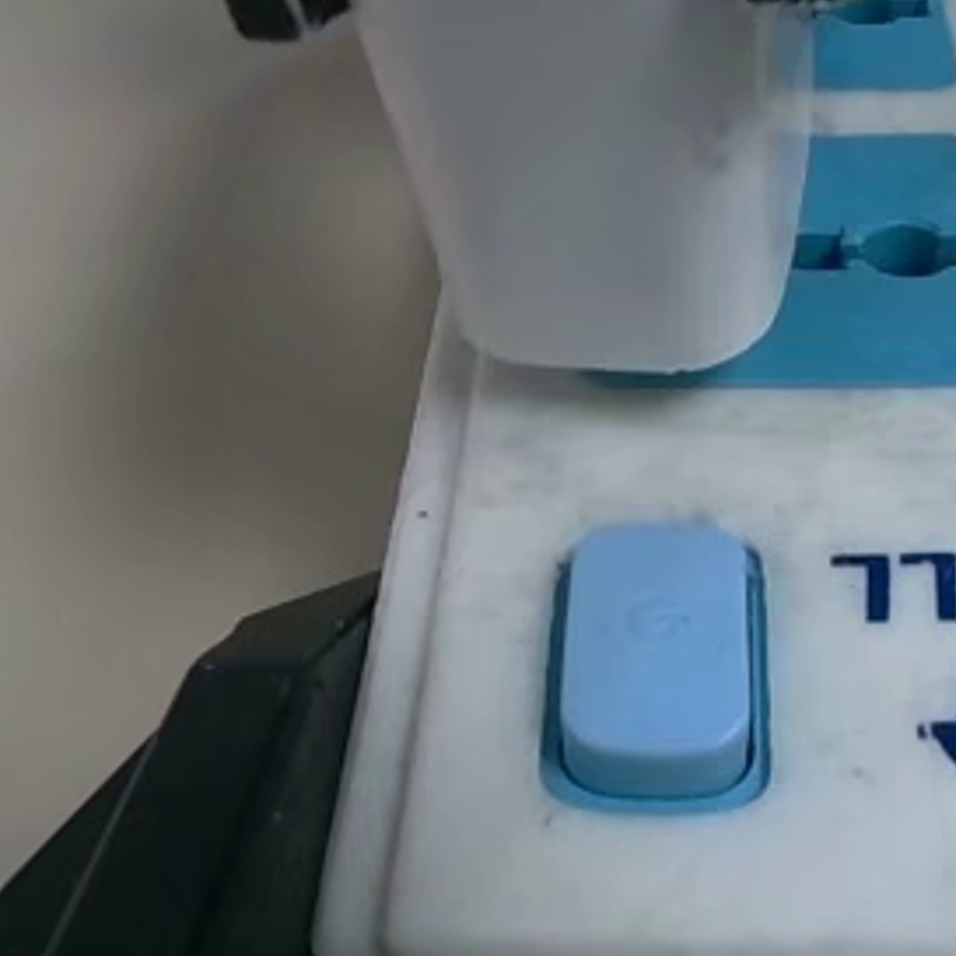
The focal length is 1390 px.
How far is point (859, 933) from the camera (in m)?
0.073
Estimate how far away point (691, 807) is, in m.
0.079
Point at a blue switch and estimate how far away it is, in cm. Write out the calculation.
Location: (656, 628)
Edges: (555, 668), (761, 668)
Size in pixels = 761 - 555 = 206 px
Real size ~ 1.2 cm
Depth = focal length * real size / size in pixels = 1390 * 1.2 / 206 = 8.1 cm
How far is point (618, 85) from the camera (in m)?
0.072
